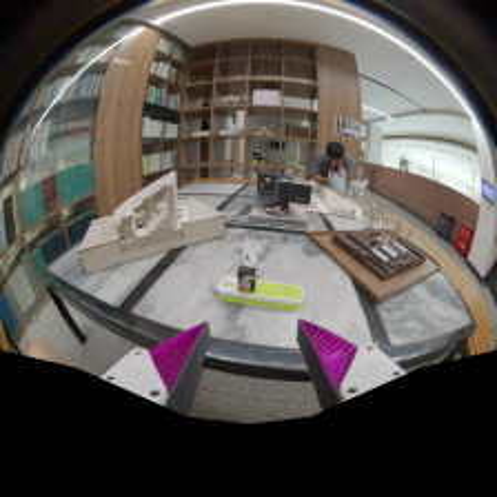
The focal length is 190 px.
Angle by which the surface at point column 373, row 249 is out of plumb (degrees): 84°
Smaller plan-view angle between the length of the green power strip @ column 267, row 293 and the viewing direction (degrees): 82°
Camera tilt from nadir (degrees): 62°
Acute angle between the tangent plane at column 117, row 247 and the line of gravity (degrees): 4°
